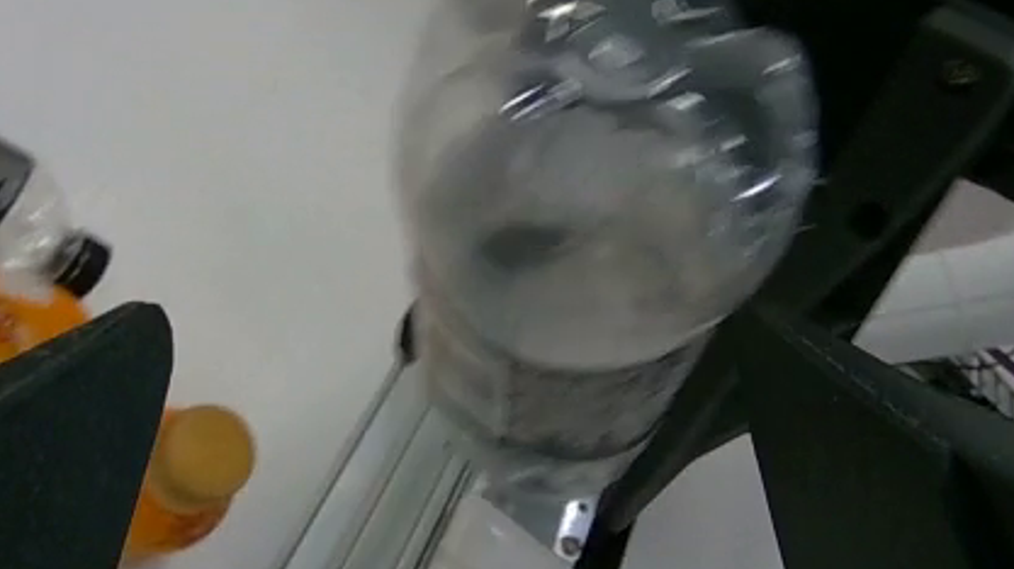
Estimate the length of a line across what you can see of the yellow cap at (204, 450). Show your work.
Physical span ~ 3.8 cm
Endpoints: (204, 407), (204, 504)
Span in pixels = 504 - 407 = 97 px
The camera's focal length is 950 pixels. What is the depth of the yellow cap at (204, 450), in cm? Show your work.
Distance from the camera = focal length * physical span / span in pixels = 950 * 3.8 / 97 = 37.2 cm
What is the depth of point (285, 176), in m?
0.611
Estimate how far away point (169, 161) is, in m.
0.563
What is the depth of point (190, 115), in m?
0.585
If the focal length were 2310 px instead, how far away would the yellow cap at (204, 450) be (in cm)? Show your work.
Distance from the camera = focal length * physical span / span in pixels = 2310 * 3.8 / 97 = 90.5 cm
